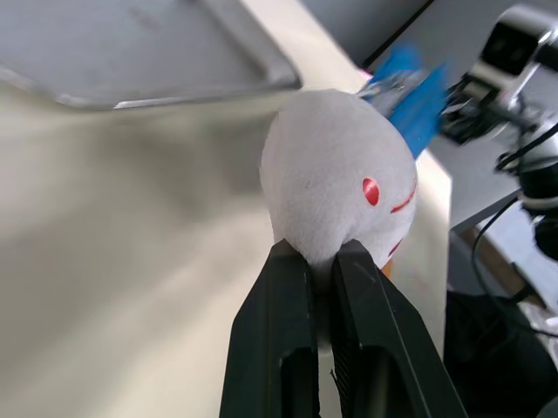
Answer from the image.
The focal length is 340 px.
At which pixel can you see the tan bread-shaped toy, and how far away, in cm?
I can't tell, because I don't see any tan bread-shaped toy.
Q: distance between the point at (82,178) and the point at (200,194) in cm?
around 6cm
Judge whether the point at (389,286) lies more than 10cm away from the camera. Answer yes or no.
no
Point to the toy, then give the depth in cm.
(336,174), 8cm
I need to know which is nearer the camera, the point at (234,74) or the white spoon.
I can't spot any white spoon.
